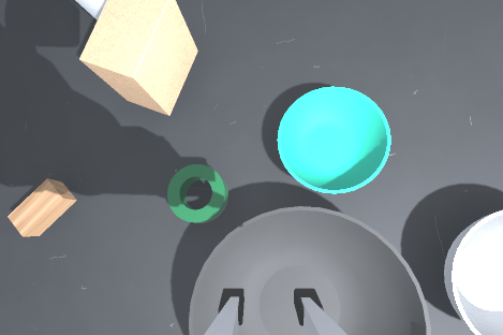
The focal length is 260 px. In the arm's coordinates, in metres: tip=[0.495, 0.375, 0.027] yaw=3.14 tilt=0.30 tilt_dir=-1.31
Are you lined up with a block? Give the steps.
Block: pixel (42, 208)
Going straight down, the gripper lands at: (273, 263)
Error right in the image ≈ -0.230 m
Error up in the image ≈ 0.054 m
Image right, in the arm's axes = (cos(yaw), sin(yaw)) = (cos(3.14), sin(3.14)) = (-1.000, 0.002)
Image up, in the arm's axes = (-sin(yaw), cos(yaw)) = (-0.002, -1.000)
Move = error right × image right + error up × image up = -0.230 × (-1.000, 0.002) + 0.054 × (-0.002, -1.000) = (0.230, -0.054) m
Target = tip + move = (0.495, 0.375) + (0.230, -0.054) = (0.725, 0.321) m
Length of the move = √(0.230² + (-0.054)²) = 0.236 m
Lined up (within 0.02 m)? 0.236 ≥ 0.02, so no
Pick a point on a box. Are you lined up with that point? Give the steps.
Box: pixel (142, 48)
Going straight down, the gripper lands at: (273, 263)
Error right in the image ≈ -0.101 m
Error up in the image ≈ 0.178 m
Image right, in the arm's axes = (cos(yaw), sin(yaw)) = (cos(3.14), sin(3.14)) = (-1.000, 0.002)
Image up, in the arm's axes = (-sin(yaw), cos(yaw)) = (-0.002, -1.000)
Move = error right × image right + error up × image up = -0.101 × (-1.000, 0.002) + 0.178 × (-0.002, -1.000) = (0.101, -0.178) m
Target = tip + move = (0.495, 0.375) + (0.101, -0.178) = (0.596, 0.197) m
Length of the move = √(0.101² + (-0.178)²) = 0.205 m
Lined up (within 0.02 m)? 0.205 ≥ 0.02, so no
